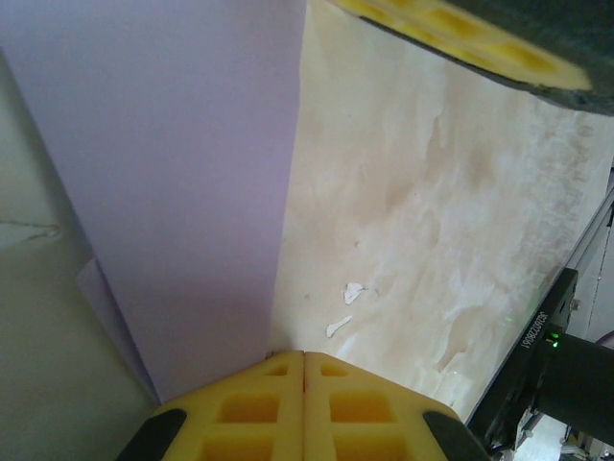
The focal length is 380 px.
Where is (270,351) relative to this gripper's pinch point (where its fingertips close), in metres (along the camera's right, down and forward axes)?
(-0.008, -0.006, -0.005)

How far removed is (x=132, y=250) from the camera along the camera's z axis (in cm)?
6.1

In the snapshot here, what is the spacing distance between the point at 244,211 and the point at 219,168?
0.010m

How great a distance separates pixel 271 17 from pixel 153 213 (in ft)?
0.137

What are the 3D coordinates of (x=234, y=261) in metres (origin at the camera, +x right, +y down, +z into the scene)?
(-0.013, 0.006, 0.076)

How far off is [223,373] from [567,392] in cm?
27.6

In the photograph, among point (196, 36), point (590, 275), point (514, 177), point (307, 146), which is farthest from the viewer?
point (590, 275)

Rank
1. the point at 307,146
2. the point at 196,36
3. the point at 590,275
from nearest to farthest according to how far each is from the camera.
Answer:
the point at 196,36, the point at 307,146, the point at 590,275

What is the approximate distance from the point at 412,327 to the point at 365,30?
0.331 ft

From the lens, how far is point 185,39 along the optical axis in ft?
0.194

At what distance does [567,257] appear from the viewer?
332 millimetres

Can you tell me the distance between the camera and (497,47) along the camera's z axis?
0.155ft

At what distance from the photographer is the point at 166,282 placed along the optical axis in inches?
2.61

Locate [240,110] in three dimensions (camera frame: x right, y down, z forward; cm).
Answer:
(-1.1, -2.2, 6.9)

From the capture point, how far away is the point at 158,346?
0.068 m

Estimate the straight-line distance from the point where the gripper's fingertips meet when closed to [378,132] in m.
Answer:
0.064

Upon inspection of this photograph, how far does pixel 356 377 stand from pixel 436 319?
0.294 feet

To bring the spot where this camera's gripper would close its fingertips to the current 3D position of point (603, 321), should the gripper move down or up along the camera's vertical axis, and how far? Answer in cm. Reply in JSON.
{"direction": "down", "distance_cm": 9.1}

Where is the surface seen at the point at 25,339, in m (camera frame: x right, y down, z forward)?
(-0.039, 0.015, 0.053)

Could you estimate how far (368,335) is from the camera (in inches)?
4.69

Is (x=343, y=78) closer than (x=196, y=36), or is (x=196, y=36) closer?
(x=196, y=36)

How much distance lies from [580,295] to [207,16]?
528 mm

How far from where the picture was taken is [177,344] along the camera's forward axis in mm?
71

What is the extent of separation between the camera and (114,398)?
0.064 meters

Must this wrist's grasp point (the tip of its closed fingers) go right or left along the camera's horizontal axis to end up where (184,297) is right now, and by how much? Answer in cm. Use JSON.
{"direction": "left", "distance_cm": 2.2}

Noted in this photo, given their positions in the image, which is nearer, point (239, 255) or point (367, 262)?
point (239, 255)

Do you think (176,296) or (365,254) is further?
(365,254)
